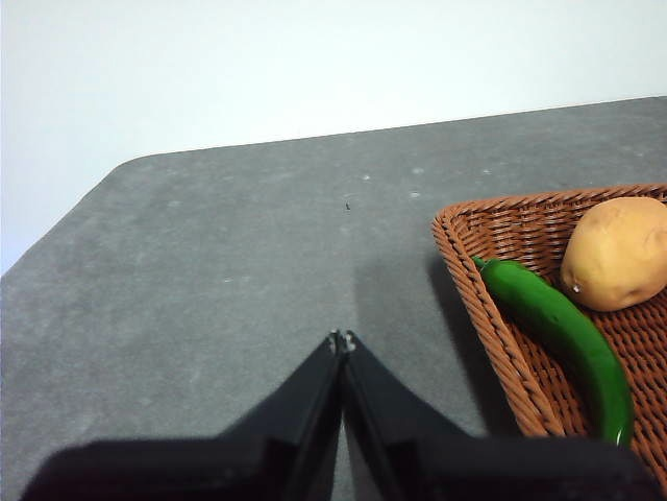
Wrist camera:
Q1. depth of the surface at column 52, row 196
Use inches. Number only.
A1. 31

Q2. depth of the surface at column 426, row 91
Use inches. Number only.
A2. 29

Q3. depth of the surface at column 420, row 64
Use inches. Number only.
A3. 28

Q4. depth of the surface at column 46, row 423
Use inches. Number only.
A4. 12

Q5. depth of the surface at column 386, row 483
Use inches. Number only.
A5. 3

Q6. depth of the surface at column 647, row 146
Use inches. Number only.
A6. 23

